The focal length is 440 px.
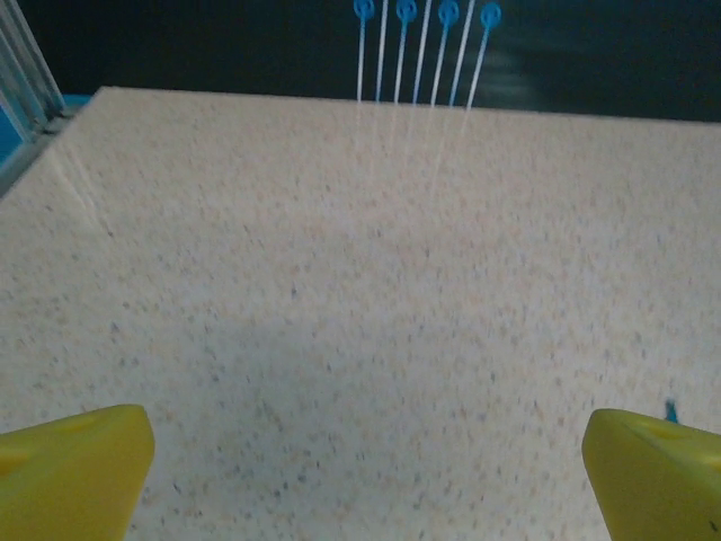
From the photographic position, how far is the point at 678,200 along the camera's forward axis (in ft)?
1.173

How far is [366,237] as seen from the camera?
12.15 inches

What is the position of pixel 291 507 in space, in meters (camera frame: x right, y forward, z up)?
(-0.031, 0.192, -0.105)

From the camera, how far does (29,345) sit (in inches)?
9.41

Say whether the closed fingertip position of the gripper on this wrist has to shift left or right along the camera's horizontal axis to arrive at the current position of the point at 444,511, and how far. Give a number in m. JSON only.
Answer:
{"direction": "right", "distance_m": 0.036}

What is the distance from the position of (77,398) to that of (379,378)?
6.10 inches

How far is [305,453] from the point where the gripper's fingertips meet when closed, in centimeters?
13.0

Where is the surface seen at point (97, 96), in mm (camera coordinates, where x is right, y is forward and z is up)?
(-256, 423, 169)

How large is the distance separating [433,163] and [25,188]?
319 mm

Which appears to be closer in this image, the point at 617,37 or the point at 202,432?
the point at 202,432

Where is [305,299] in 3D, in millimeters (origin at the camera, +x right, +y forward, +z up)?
(-34, 270, -18)

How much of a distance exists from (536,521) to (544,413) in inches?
2.12

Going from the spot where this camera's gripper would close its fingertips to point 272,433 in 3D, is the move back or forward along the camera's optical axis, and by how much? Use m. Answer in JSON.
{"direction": "forward", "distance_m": 0.121}

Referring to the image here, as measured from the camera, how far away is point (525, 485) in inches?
8.02

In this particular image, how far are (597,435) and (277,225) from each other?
0.256 metres

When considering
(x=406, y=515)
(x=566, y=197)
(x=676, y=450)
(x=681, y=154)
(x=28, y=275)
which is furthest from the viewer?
(x=681, y=154)

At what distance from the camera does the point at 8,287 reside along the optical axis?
0.264 meters

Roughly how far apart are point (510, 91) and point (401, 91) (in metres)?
0.108

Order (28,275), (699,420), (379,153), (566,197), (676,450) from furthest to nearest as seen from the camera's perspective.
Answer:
(379,153), (566,197), (28,275), (699,420), (676,450)

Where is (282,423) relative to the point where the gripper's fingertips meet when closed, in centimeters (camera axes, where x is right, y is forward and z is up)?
(-4.0, 12.4, -4.2)

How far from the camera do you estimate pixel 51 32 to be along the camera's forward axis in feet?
1.318

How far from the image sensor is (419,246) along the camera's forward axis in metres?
0.306

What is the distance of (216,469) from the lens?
20.1 cm

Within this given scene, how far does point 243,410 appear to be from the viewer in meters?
0.221

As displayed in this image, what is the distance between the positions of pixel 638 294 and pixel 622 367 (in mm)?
64

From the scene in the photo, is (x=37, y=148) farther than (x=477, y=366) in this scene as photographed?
Yes

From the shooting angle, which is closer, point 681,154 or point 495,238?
point 495,238
